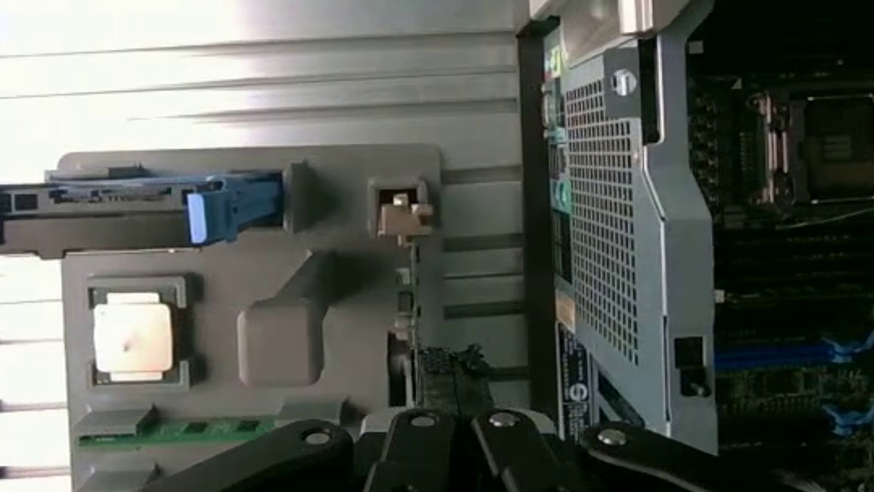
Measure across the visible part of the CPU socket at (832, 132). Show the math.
True size ≈ 7.5 cm
Endpoints: (831, 81), (835, 212)
Apparent size = sqrt((835 - 831)^2 + (212 - 81)^2) = 131 px
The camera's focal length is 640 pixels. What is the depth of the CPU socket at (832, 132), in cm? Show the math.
Depth = focal length * true size / apparent size = 640 * 7.5 / 131 = 36.6 cm
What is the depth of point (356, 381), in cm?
37.3
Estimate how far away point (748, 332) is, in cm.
36.1
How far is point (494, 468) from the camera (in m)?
0.092
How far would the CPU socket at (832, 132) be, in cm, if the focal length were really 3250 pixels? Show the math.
Depth = focal length * true size / apparent size = 3250 * 7.5 / 131 = 186.1 cm
